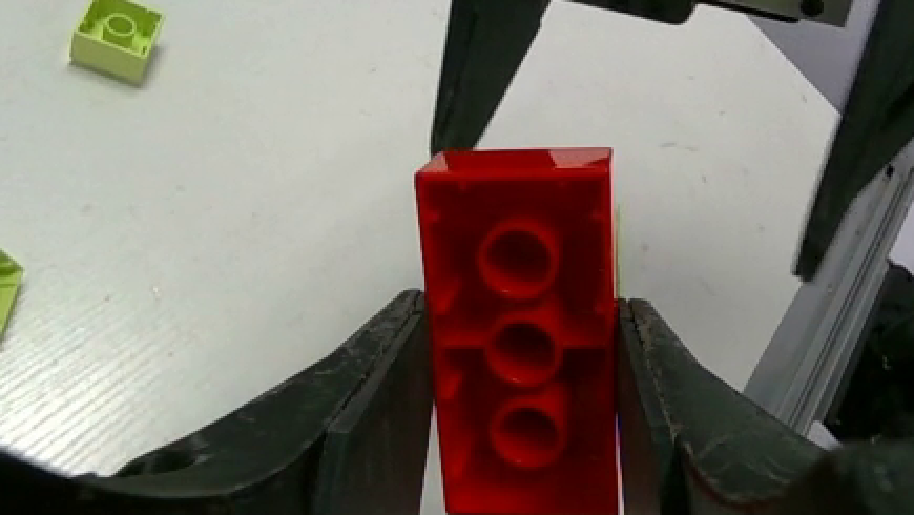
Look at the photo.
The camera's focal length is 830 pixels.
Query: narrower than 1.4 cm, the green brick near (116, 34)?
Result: No
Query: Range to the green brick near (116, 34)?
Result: It's 0.384 m away.
